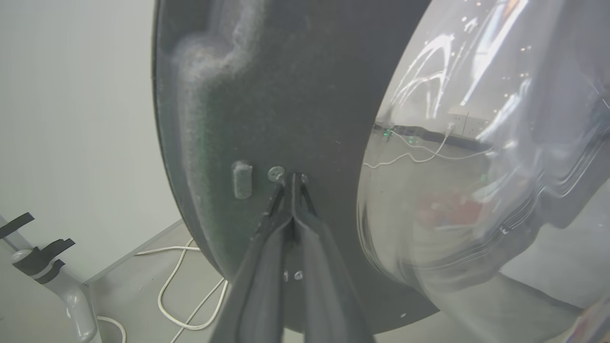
Q1. What's nearer the camera in this picture, the point at [61, 287] or the point at [122, 229]?
A1. the point at [61, 287]

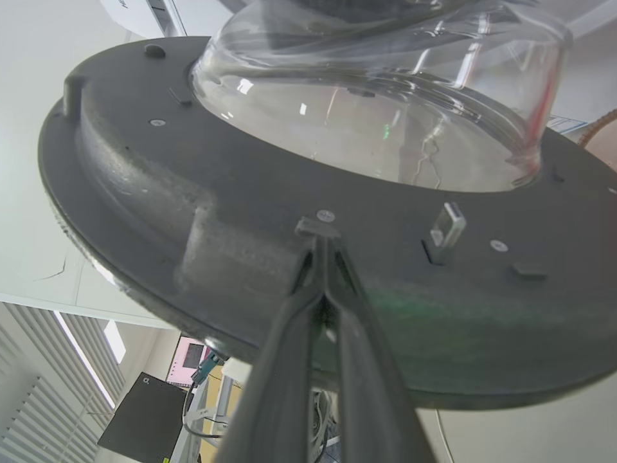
Q2. What's nearer the camera in this picture, the point at [611, 148] or the point at [25, 99]?
A2. the point at [611, 148]

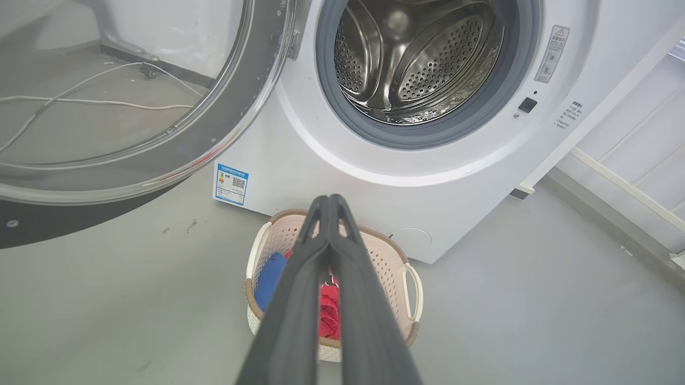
Q3. What's nearer the camera in this picture, the door at [225, 139] or the point at [398, 285]?
A3. the door at [225, 139]

